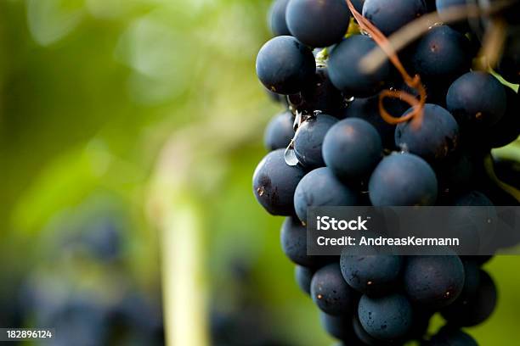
**Planning a pinch grasp on the dark purple grape at column 285, row 65: how wide is it?**
Just about 1.5 cm.

**For a two-finger grasp, how wide is the single grape at column 403, row 181?**
Looks like 1.5 cm.

